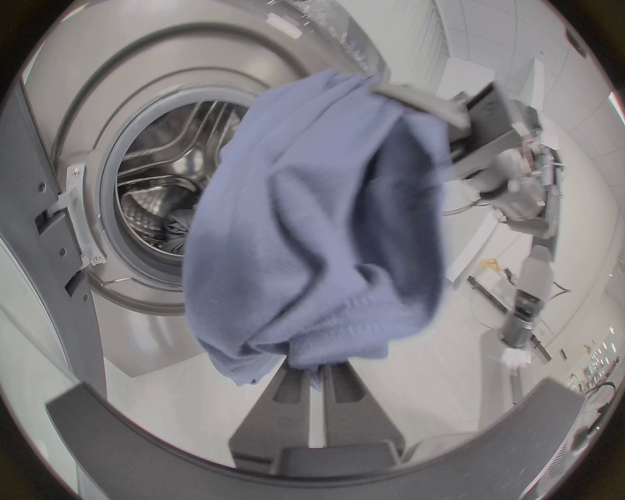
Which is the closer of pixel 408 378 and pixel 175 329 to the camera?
pixel 175 329

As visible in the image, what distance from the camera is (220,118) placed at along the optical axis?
33.8cm

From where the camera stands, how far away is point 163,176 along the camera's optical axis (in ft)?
1.088

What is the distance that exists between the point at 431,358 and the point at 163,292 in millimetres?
1099

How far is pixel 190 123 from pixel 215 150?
0.097m

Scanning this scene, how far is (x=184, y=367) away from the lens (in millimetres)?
348

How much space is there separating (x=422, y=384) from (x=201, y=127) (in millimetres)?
1203

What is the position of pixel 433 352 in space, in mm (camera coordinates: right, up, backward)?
(665, -565, -707)

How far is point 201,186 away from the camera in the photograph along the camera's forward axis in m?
0.420

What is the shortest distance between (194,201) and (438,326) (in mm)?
1440

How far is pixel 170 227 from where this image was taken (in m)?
0.347

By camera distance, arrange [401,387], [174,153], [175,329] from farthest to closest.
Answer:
[401,387] → [174,153] → [175,329]

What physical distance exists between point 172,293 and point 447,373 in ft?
3.860

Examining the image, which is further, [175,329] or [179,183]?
[179,183]

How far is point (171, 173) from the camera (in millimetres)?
341

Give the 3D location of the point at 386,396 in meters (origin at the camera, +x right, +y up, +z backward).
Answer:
(0.277, -0.546, -0.469)

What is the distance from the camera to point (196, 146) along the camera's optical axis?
33.8cm

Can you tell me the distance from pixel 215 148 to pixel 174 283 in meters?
0.361

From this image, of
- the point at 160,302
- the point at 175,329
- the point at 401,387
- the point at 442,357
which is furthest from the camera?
the point at 442,357

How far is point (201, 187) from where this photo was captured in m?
0.424

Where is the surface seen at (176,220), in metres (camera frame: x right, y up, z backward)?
(-0.330, 0.071, -0.342)

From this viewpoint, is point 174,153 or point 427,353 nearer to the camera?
point 174,153

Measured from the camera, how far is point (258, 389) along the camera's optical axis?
0.392m
